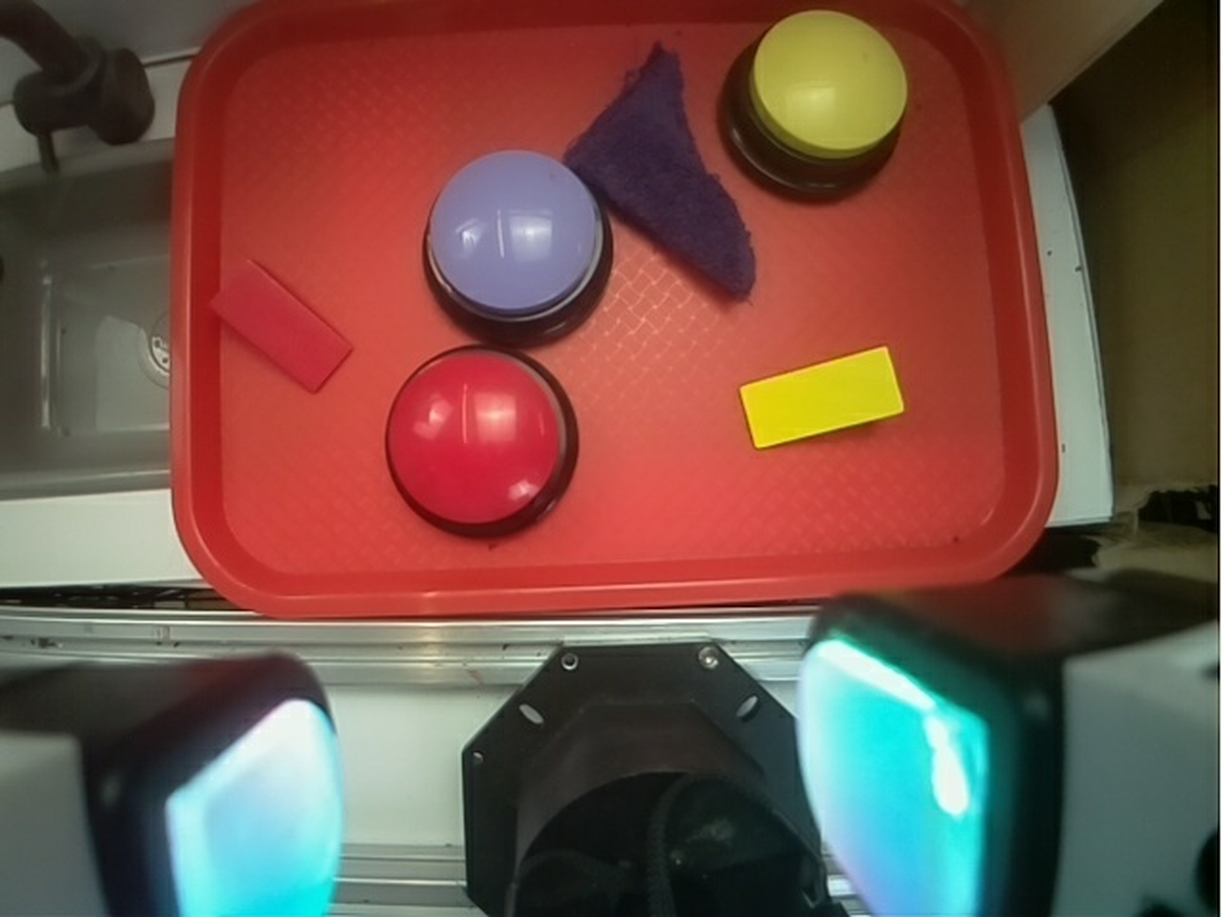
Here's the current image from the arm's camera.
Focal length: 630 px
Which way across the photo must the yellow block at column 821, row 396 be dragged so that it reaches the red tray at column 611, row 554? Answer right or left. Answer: left
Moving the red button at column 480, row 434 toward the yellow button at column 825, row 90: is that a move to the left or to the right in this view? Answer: right
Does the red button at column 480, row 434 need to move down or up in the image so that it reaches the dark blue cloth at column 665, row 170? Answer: up
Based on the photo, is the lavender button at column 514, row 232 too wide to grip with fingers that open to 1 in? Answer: yes
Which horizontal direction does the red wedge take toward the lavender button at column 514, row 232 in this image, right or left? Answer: right
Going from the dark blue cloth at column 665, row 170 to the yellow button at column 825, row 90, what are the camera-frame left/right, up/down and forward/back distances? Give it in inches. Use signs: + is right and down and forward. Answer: (2.8, -1.3, -0.6)
